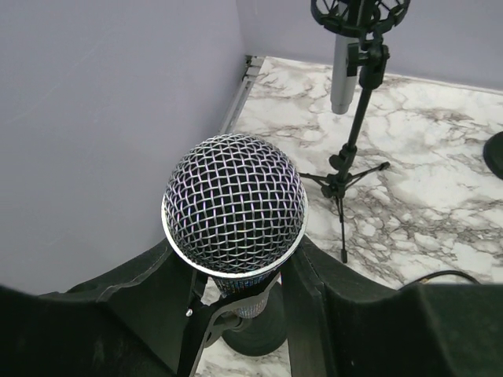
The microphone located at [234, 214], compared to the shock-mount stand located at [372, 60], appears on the left side in the image.
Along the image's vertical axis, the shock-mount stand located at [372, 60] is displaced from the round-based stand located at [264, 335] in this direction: up.
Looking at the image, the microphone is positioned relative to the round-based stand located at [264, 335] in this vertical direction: up.
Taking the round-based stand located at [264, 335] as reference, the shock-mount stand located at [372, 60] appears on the right side in the photo.
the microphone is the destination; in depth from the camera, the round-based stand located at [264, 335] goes closer
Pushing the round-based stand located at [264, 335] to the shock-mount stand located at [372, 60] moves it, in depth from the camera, closer
